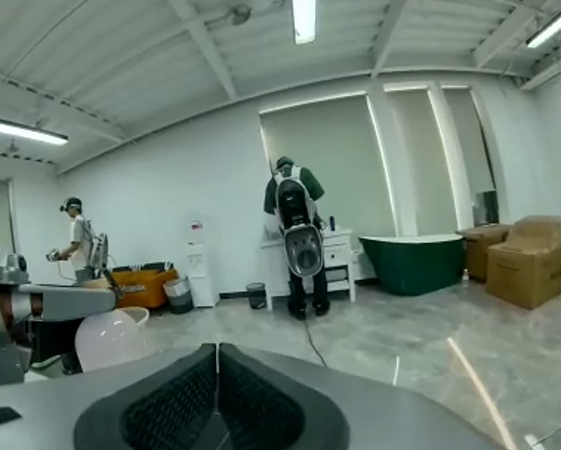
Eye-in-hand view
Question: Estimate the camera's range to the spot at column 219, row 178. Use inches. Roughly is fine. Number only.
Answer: 119

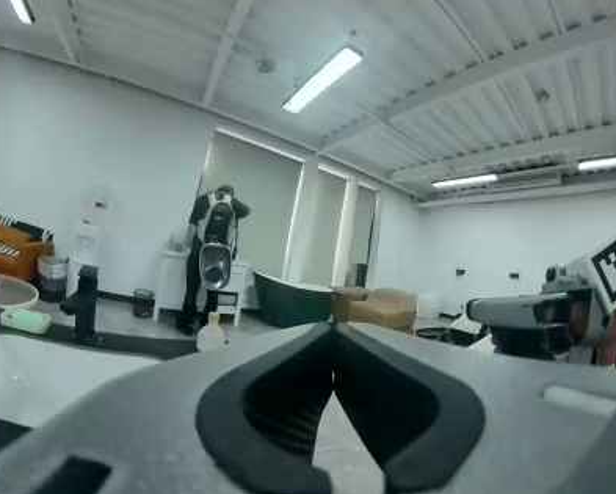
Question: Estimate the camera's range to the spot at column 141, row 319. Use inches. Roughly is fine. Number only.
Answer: 95

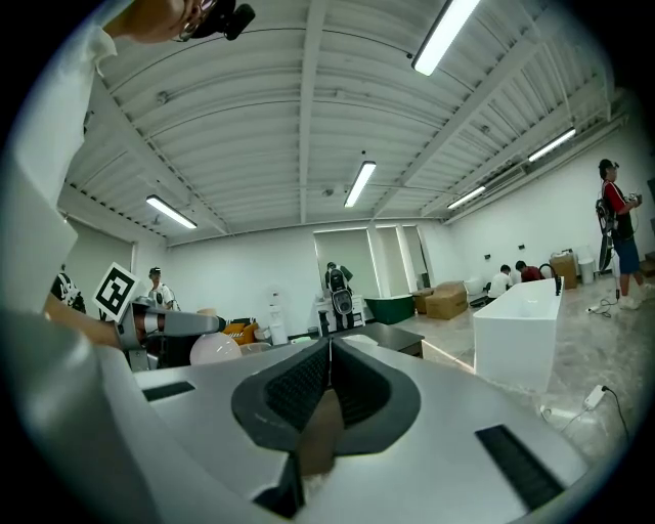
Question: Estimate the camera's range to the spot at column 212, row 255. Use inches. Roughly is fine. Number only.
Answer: 132

